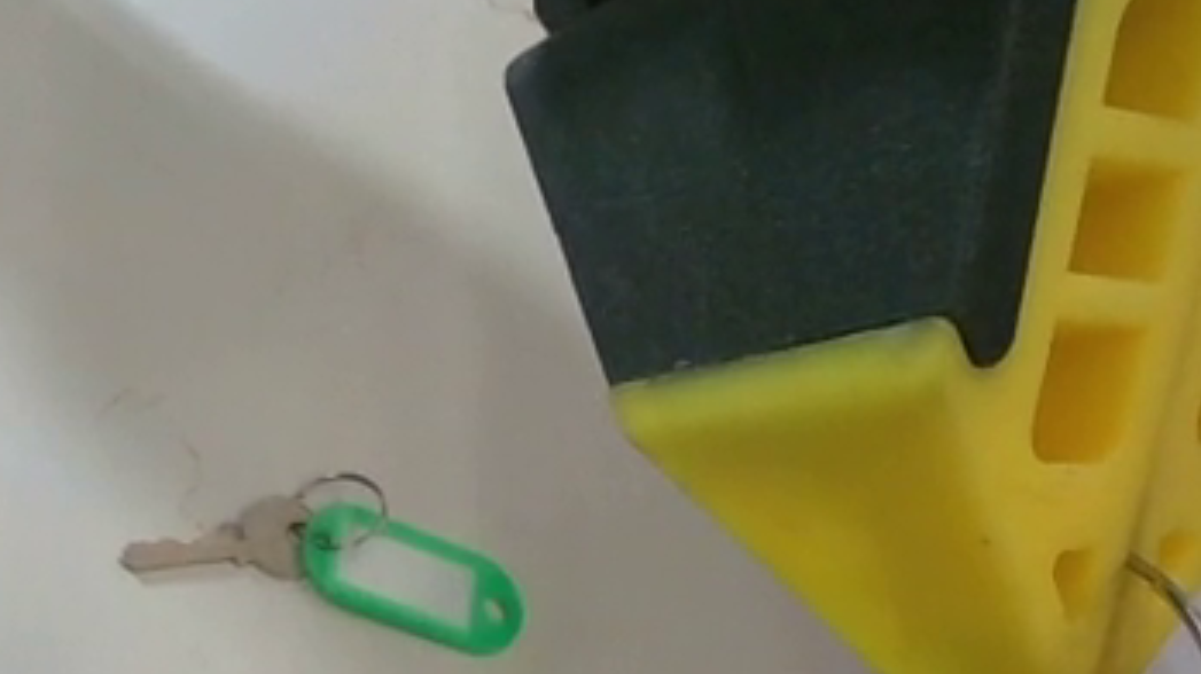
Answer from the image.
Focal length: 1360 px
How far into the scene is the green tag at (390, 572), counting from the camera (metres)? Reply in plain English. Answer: Close to 0.267m.
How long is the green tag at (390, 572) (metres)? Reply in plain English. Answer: Looks like 0.048m.
